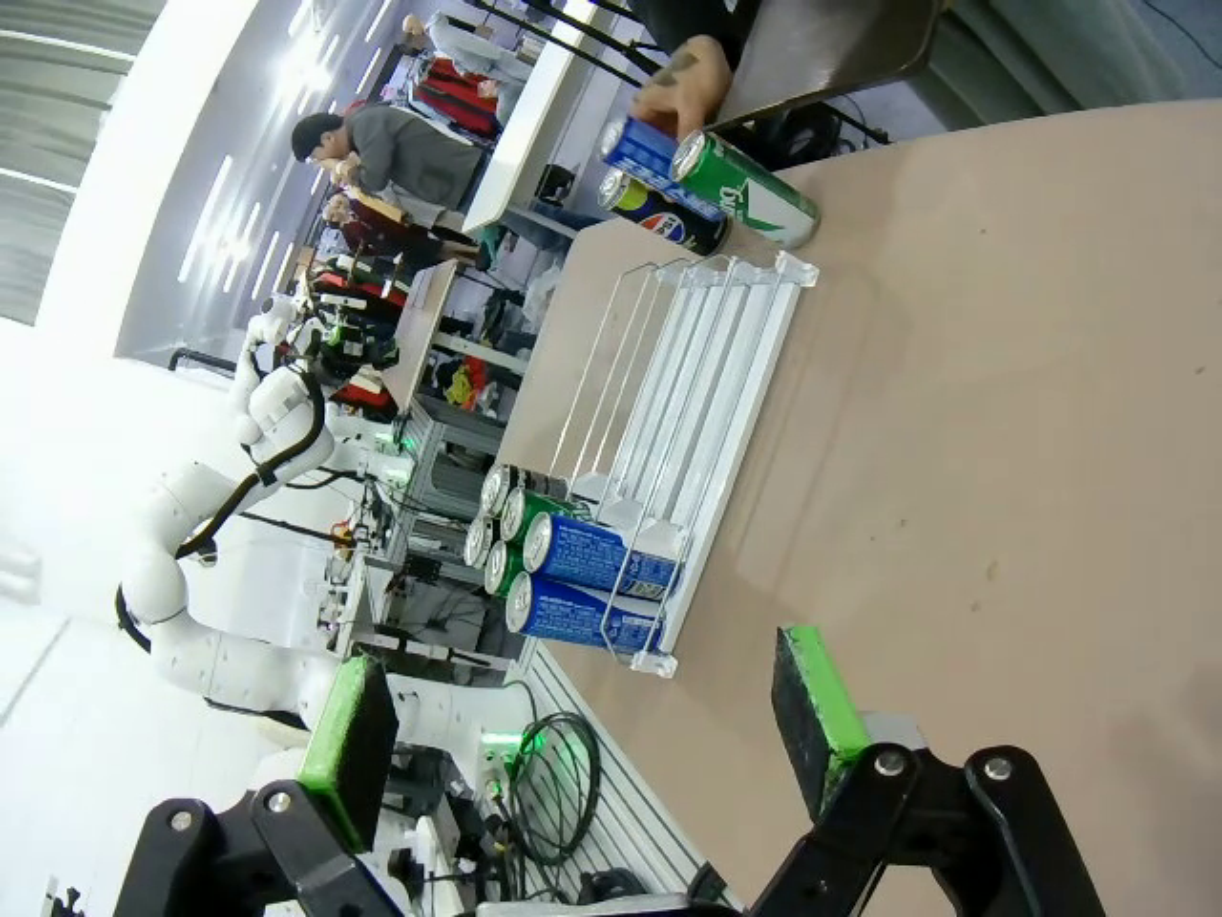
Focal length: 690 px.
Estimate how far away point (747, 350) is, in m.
0.617
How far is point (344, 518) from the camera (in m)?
3.179
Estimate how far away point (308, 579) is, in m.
2.924
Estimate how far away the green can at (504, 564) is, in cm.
65.0
